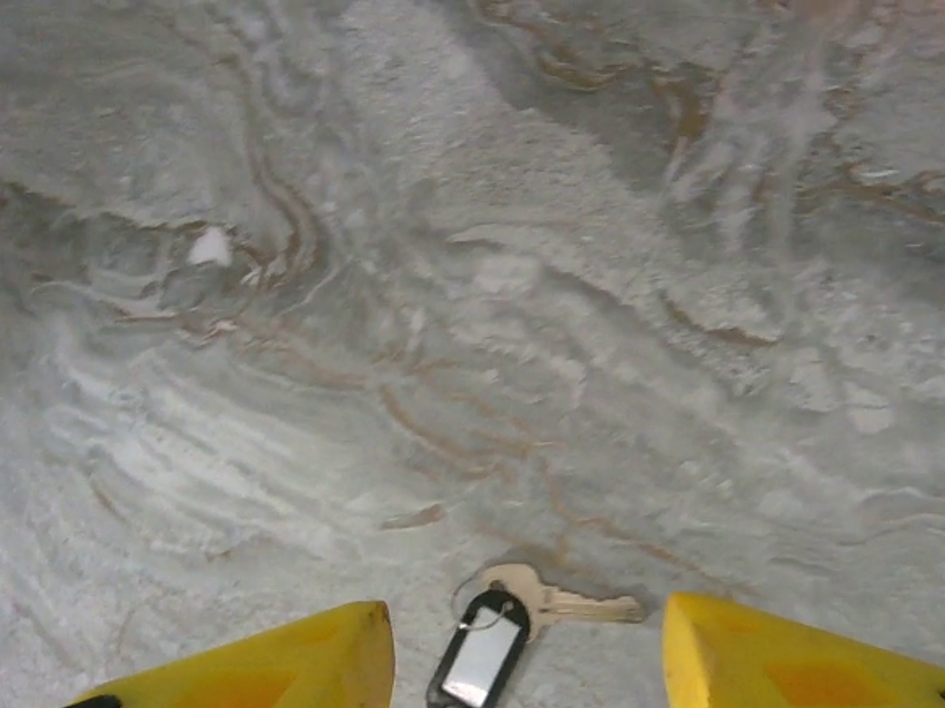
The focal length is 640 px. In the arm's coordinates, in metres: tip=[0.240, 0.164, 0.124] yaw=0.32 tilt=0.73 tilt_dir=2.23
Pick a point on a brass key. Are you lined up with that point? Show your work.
Brass key: pixel (571, 605)
Spot straight below the gripper: (628, 584)
Offset right in the picture ≈ -0.018 m
Offset up in the picture ≈ -0.007 m
Picture right, in the arm's axes = (cos(yaw), sin(yaw)) = (cos(0.32), sin(0.32)) = (0.949, 0.315)
Picture up, in the arm's axes = (-sin(yaw), cos(yaw)) = (-0.315, 0.949)
Move = offset right × picture right + offset up × picture up = -0.018 × (0.949, 0.315) + (-0.007) × (-0.315, 0.949) = (-0.015, -0.012) m
New position = tip + move = (0.240, 0.164) + (-0.015, -0.012) = (0.225, 0.152) m
Length of the move = √((-0.015)² + (-0.012)²) = 0.019 m
Lined up (within 0.02 m)? 0.019 < 0.02, so yes
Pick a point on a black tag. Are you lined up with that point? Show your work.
Black tag: pixel (480, 661)
Spot straight below the gripper: (628, 584)
Offset right in the picture ≈ -0.049 m
Offset up in the picture ≈ -0.024 m
Picture right, in the arm's axes = (cos(yaw), sin(yaw)) = (cos(0.32), sin(0.32)) = (0.949, 0.315)
Picture up, in the arm's axes = (-sin(yaw), cos(yaw)) = (-0.315, 0.949)
Move = offset right × picture right + offset up × picture up = -0.049 × (0.949, 0.315) + (-0.024) × (-0.315, 0.949) = (-0.039, -0.038) m
New position = tip + move = (0.240, 0.164) + (-0.039, -0.038) = (0.201, 0.126) m
Length of the move = √((-0.039)² + (-0.038)²) = 0.054 m
Lined up (within 0.02 m)? 0.054 ≥ 0.02, so no
